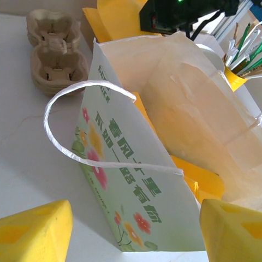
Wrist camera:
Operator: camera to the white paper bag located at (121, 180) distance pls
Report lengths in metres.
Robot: 0.253 m
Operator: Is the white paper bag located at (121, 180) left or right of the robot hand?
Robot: Left
